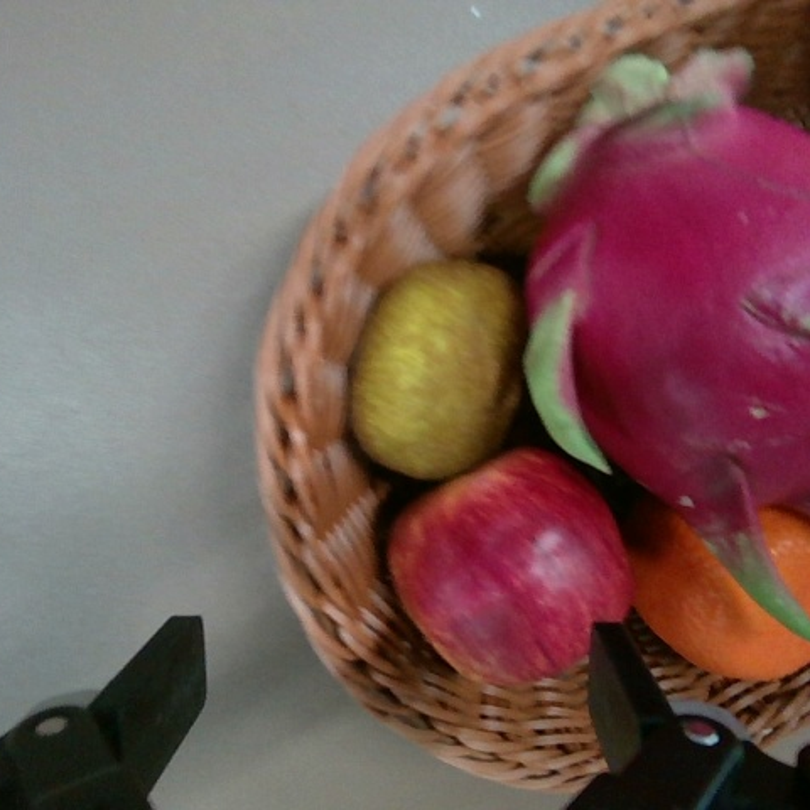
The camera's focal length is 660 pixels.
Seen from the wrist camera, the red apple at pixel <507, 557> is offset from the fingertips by 1 in to the right.
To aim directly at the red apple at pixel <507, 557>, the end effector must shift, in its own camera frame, up.
